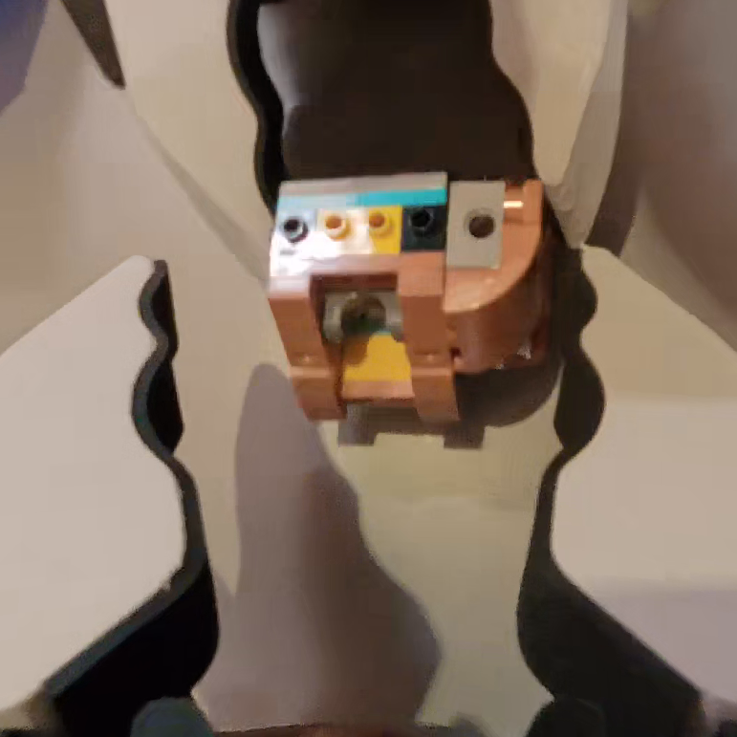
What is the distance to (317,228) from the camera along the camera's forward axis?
14.0cm

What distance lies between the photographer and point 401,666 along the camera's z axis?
16.6cm

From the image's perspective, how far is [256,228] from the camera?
0.148 meters

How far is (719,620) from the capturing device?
69 millimetres

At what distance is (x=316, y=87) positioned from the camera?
19.6cm

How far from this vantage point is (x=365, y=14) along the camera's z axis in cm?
19.8

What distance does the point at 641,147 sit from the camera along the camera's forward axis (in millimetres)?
178

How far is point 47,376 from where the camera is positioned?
0.320 ft
